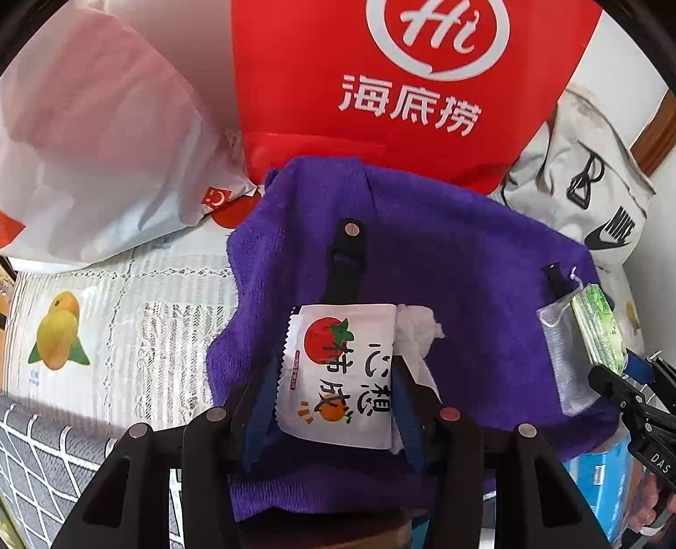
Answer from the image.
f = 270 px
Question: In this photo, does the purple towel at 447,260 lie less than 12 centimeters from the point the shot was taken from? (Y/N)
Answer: N

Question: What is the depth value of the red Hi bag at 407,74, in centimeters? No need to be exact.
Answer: About 13 centimeters.

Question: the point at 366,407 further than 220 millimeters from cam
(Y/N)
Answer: N

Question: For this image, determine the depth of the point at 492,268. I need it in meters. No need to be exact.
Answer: The depth is 0.21 meters.

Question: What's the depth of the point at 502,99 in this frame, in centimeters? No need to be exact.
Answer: 13 centimeters.

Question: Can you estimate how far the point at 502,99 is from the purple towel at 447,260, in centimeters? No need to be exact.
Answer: ~13 centimeters

